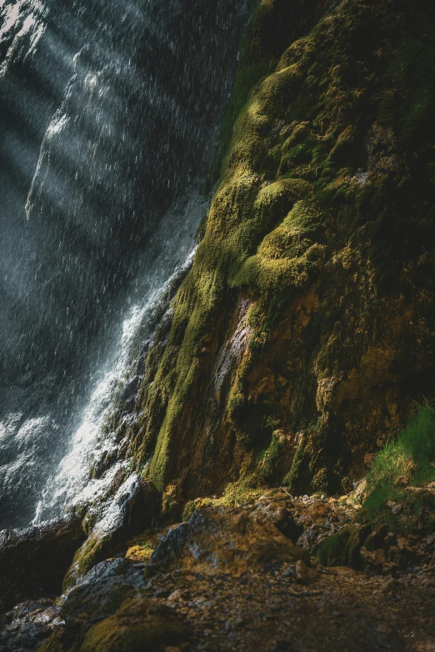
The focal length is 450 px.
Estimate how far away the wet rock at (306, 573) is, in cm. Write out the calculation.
Opposite edges: (295, 563), (315, 578)
Physical size ≈ 16.0 cm
Apparent size = √((315 - 295)² + (578 - 563)²) = 25 px
Depth = focal length · physical size / apparent size = 450 · 16.0 / 25 = 288.0 cm
